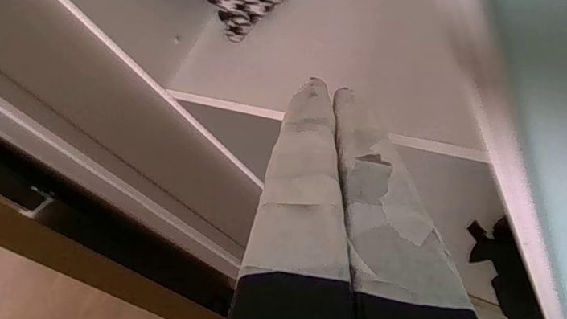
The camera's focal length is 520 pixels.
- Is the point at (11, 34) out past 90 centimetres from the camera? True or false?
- false
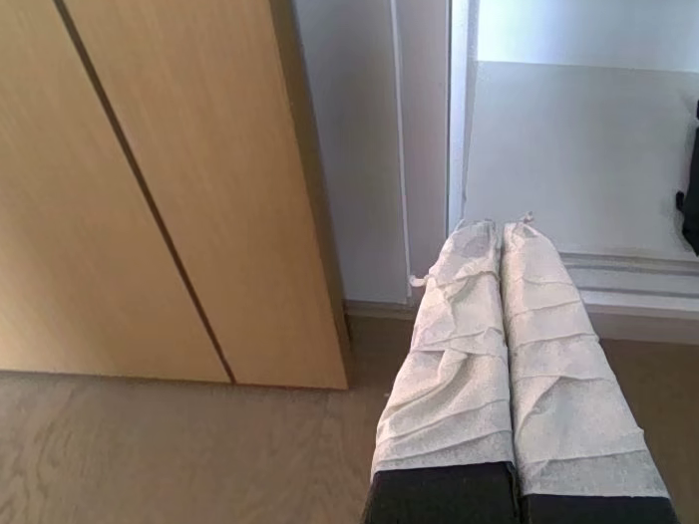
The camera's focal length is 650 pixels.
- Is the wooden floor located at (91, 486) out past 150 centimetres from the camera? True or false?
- false
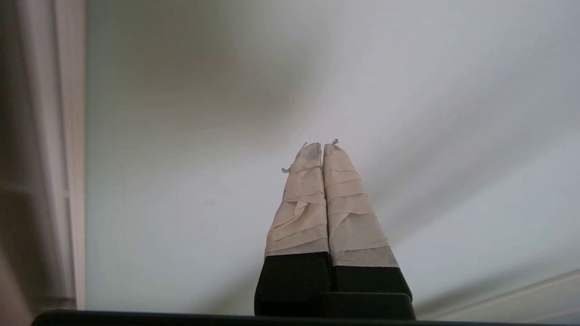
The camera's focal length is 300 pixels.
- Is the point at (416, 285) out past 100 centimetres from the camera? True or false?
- false
